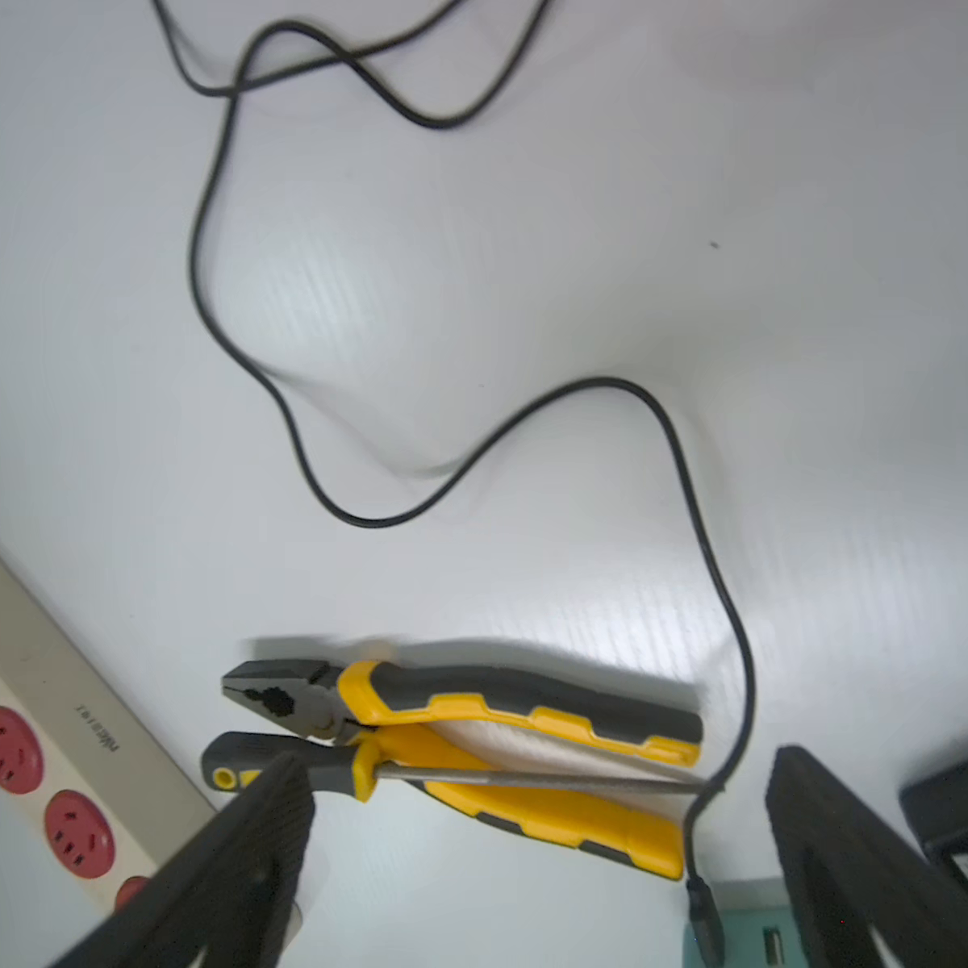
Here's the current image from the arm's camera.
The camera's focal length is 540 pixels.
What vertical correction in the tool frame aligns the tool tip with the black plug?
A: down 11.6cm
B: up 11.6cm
A

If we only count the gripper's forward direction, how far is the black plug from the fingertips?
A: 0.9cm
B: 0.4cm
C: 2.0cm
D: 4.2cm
D

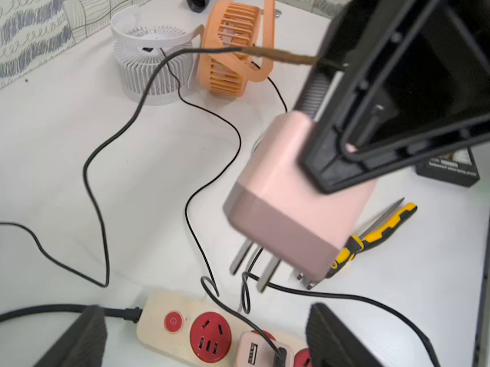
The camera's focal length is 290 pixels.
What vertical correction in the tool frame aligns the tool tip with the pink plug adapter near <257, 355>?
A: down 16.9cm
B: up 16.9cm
A

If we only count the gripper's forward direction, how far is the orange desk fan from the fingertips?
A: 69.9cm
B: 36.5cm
B

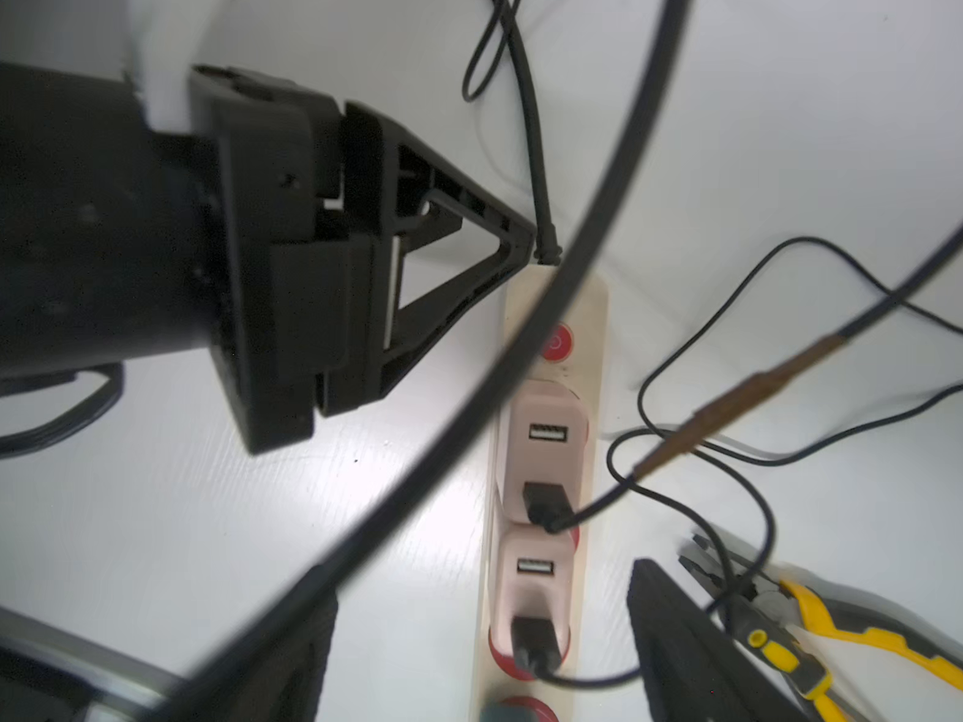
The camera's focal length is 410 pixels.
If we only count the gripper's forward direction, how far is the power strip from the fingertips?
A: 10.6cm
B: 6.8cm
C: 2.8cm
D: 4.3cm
A

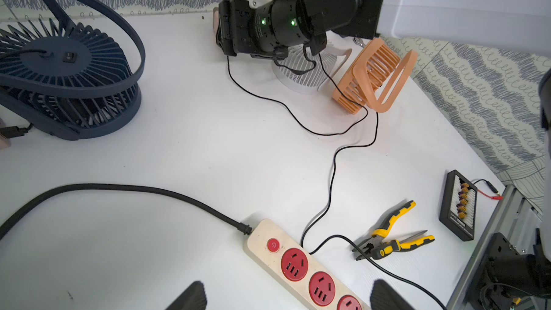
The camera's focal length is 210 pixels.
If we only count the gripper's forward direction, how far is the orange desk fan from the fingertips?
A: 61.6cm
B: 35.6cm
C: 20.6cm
B

